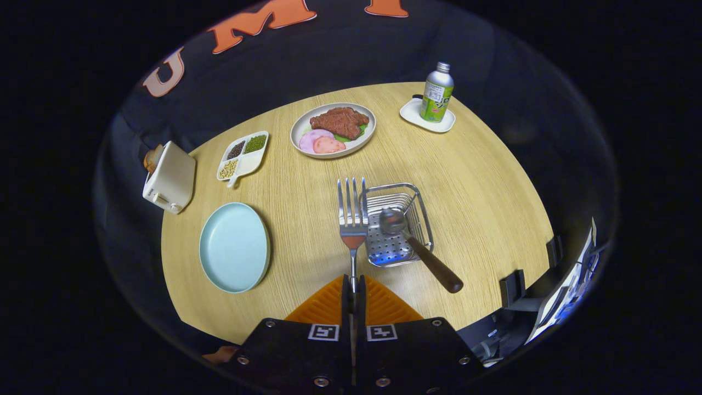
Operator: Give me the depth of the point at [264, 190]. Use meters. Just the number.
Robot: 0.357
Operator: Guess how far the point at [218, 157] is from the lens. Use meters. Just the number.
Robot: 0.439
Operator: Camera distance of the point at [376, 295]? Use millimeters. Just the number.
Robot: 107
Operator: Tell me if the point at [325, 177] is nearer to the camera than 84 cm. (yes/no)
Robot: Yes
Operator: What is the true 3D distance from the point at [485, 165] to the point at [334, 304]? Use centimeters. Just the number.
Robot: 40.0
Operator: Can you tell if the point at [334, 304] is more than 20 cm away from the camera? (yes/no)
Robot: No
